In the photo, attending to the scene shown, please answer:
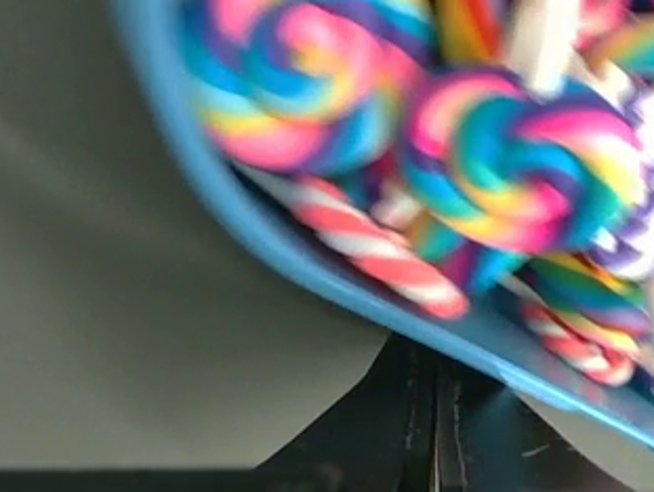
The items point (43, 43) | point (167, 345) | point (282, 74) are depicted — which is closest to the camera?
point (282, 74)

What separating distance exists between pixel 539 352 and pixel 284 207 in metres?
0.05

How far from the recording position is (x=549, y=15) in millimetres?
91

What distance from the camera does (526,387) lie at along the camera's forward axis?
0.358 ft

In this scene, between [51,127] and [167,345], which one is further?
[167,345]

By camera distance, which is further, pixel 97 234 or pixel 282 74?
pixel 97 234

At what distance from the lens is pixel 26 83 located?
0.368 ft

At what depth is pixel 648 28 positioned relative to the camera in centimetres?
10.8

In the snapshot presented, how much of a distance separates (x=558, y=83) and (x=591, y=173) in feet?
0.04

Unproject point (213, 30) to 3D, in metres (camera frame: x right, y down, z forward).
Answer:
(-0.012, -0.023, 0.088)

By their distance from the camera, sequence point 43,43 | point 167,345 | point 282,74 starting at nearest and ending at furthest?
point 282,74, point 43,43, point 167,345

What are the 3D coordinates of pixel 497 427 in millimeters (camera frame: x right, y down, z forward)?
(19, 20, 90)

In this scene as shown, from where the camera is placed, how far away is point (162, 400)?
14.0 cm

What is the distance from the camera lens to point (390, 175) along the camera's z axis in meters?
0.10

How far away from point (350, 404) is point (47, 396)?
0.06 m

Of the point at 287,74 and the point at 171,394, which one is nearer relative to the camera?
the point at 287,74

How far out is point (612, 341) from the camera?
4.95 inches

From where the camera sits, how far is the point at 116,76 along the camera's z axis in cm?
11.6

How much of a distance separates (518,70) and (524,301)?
4.5 cm

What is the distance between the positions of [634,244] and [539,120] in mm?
31

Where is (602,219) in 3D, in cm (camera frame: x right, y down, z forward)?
(3.3, -0.3, 9.6)

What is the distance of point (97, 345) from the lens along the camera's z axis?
132 mm
